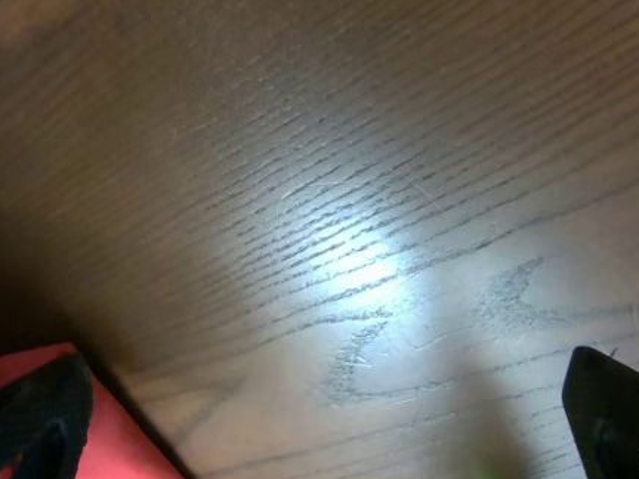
Q: lateral offset of the red fabric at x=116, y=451 from the end effector's fingertips.
A: 11.4 centimetres right B: 11.4 centimetres left
B
Robot, how far forward along the gripper's axis is the red fabric from your fingertips?
A: 11.0 centimetres B: 19.3 centimetres
A
For alignment with the red fabric, how much vertical motion in the tool frame does the gripper need?
A: 15.4 centimetres up B: 15.4 centimetres down
B
